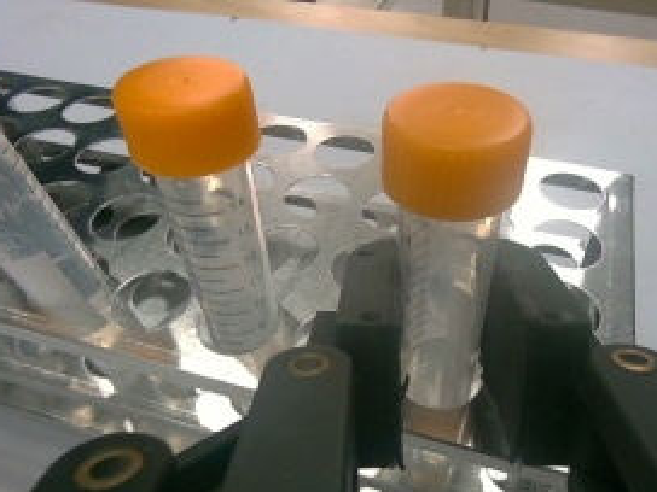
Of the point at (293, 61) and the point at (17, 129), the point at (293, 61) is lower.
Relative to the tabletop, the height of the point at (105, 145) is 3 inches.
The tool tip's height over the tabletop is 3 inches.
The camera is 7 inches above the tabletop.
